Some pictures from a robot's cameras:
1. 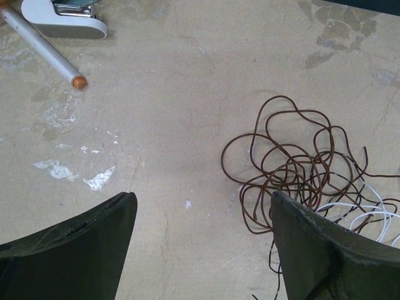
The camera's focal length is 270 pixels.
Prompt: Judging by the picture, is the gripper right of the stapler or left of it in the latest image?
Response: right

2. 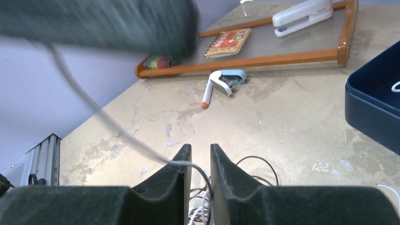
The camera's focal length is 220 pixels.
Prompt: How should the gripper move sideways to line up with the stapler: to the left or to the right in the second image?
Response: right

